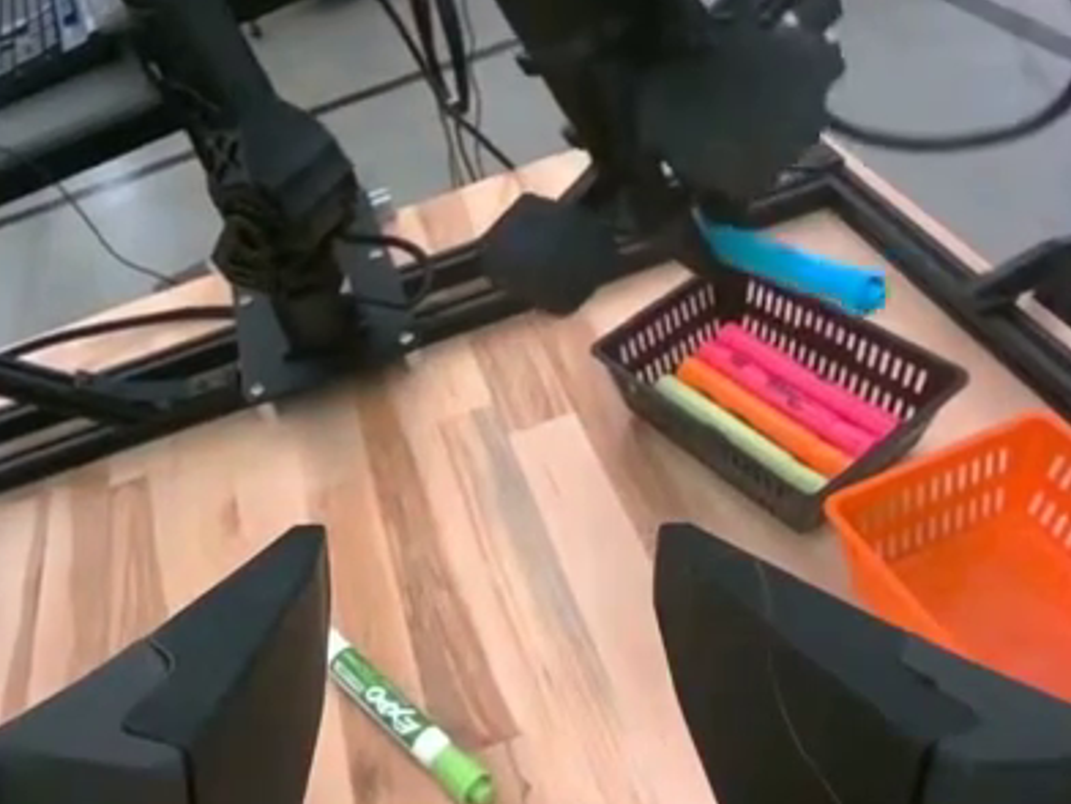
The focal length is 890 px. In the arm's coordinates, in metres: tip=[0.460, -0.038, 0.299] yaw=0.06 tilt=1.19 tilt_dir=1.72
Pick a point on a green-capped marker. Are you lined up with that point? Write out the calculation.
Green-capped marker: pixel (364, 685)
Going straight down, the gripper lands: below the image
Gap right in the image ≈ -0.098 m
Gap up in the image ≈ 0.155 m
Image right, in the arm's axes = (cos(yaw), sin(yaw)) = (cos(0.06), sin(0.06)) = (0.998, 0.060)
Image up, in the arm's axes = (-sin(yaw), cos(yaw)) = (-0.060, 0.998)
Move = gap right * image right + gap up * image up = -0.098 * (0.998, 0.060) + 0.155 * (-0.060, 0.998) = (-0.107, 0.149) m
New position = tip + move = (0.460, -0.038) + (-0.107, 0.149) = (0.353, 0.111) m
Distance to move = sqrt((-0.107)^2 + 0.149^2) = 0.183 m
Lined up (within 0.02 m)? 0.183 >= 0.02, so no
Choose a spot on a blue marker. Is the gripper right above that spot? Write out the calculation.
Blue marker: pixel (760, 255)
Going straight down, the gripper lands: below the image
Gap right in the image ≈ 0.115 m
Gap up in the image ≈ 0.266 m
Image right, in the arm's axes = (cos(yaw), sin(yaw)) = (cos(0.06), sin(0.06)) = (0.998, 0.060)
Image up, in the arm's axes = (-sin(yaw), cos(yaw)) = (-0.060, 0.998)
Move = gap right * image right + gap up * image up = 0.115 * (0.998, 0.060) + 0.266 * (-0.060, 0.998) = (0.099, 0.272) m
New position = tip + move = (0.460, -0.038) + (0.099, 0.272) = (0.559, 0.234) m
Distance to move = sqrt(0.099^2 + 0.272^2) = 0.289 m
Lined up (within 0.02 m)? 0.289 >= 0.02, so no
